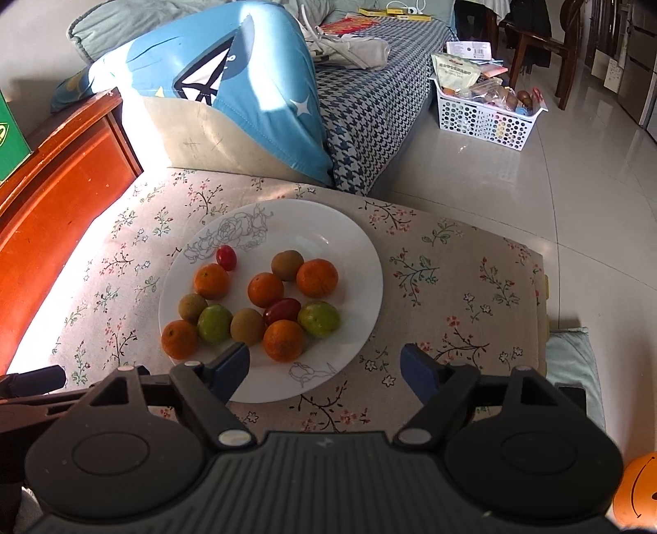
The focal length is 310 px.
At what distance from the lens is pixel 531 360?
20.6 centimetres

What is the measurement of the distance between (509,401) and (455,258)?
22.5 cm

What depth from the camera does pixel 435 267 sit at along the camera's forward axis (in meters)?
0.266

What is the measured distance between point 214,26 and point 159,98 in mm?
142

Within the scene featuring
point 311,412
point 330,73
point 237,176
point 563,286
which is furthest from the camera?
point 563,286

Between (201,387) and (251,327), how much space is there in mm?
155

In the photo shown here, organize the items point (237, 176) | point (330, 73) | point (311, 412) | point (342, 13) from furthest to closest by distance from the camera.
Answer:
1. point (342, 13)
2. point (330, 73)
3. point (237, 176)
4. point (311, 412)

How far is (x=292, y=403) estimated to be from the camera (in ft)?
0.712

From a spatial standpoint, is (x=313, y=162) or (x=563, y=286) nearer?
(x=313, y=162)

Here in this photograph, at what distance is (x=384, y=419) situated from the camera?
0.663ft

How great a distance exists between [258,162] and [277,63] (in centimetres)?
12.8

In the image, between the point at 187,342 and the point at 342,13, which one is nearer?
the point at 187,342

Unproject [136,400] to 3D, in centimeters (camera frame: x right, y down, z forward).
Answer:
(-4.8, 3.2, 6.3)

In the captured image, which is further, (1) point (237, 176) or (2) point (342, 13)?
(2) point (342, 13)

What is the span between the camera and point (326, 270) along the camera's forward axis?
0.794ft

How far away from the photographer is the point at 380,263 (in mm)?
257

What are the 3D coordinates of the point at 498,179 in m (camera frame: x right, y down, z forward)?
(0.572, -0.317, 0.851)

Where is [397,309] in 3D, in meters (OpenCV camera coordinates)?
(0.061, 0.028, 0.250)

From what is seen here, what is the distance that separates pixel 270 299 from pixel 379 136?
1.497 ft

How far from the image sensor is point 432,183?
0.869 m

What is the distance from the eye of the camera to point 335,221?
0.959 feet

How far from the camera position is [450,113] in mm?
944

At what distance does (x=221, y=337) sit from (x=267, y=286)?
2.22 inches
